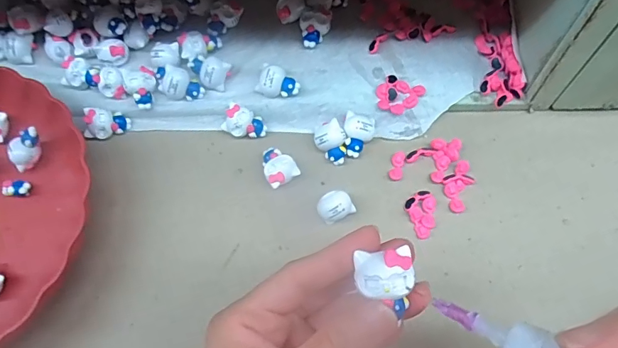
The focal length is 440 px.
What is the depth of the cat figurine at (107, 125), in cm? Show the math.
Opposite edges: (84, 121), (131, 121)
Actual span ≈ 4.0 cm
Span in the image = 131 - 84 = 47 px
Depth = focal length · actual span / span in the image = 440 · 4.0 / 47 = 37.4 cm
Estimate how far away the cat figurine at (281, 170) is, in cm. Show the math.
Opposite edges: (268, 148), (288, 182)
Actual span ≈ 3.1 cm
Span in the image = √((288 - 268)² + (182 - 148)²) = 39 px
Depth = focal length · actual span / span in the image = 440 · 3.1 / 39 = 35.0 cm
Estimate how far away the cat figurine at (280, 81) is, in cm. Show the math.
Opposite edges: (259, 76), (299, 91)
Actual span ≈ 3.5 cm
Span in the image = √((299 - 259)² + (91 - 76)²) = 43 px
Depth = focal length · actual span / span in the image = 440 · 3.5 / 43 = 35.8 cm
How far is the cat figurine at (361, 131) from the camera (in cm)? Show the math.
Opposite edges: (353, 112), (353, 157)
Actual span ≈ 3.7 cm
Span in the image = 157 - 112 = 45 px
Depth = focal length · actual span / span in the image = 440 · 3.7 / 45 = 36.2 cm
